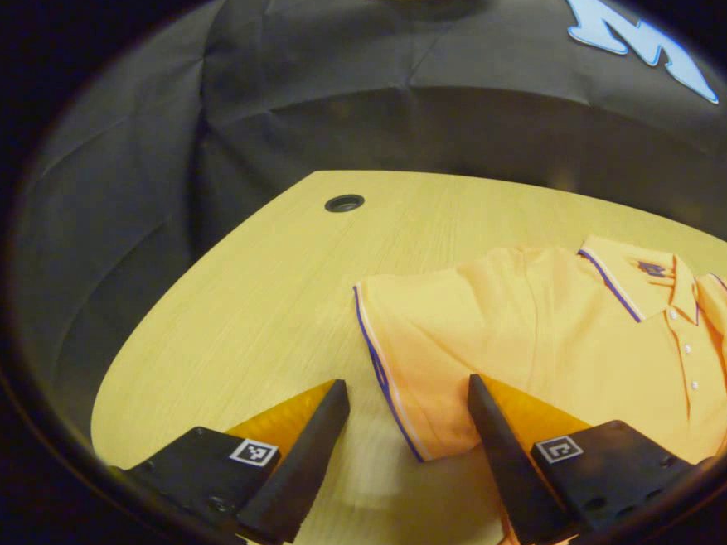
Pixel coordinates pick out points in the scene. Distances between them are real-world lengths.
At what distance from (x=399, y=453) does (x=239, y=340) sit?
0.168 metres

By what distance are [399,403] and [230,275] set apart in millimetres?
249

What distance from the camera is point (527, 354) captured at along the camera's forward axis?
15.9 centimetres

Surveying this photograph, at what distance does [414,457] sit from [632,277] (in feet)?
0.954

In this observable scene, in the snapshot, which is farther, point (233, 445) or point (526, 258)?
point (526, 258)

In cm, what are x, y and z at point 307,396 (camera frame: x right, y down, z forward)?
(-3.2, 7.5, 12.7)

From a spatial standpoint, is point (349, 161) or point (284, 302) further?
point (349, 161)

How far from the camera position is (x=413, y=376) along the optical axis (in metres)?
0.163

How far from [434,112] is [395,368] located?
1.556 feet

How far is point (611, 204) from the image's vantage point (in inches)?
12.32

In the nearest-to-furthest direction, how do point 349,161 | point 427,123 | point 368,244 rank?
point 368,244, point 427,123, point 349,161

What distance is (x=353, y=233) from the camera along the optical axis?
326 mm

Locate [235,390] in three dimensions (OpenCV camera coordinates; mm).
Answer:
(-104, 102, 170)

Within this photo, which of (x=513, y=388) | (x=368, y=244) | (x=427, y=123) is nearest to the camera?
(x=513, y=388)

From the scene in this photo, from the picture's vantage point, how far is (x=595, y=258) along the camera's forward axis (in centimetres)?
20.8

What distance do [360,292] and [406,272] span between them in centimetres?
5.5

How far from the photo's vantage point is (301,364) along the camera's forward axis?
7.44 inches

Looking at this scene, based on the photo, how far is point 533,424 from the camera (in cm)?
7.4

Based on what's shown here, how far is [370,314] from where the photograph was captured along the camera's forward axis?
211 mm

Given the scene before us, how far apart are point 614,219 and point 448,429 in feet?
1.414

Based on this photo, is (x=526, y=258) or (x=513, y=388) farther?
(x=526, y=258)

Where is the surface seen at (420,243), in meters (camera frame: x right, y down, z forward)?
(0.064, -0.038, 0.292)

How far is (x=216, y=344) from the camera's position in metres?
0.211
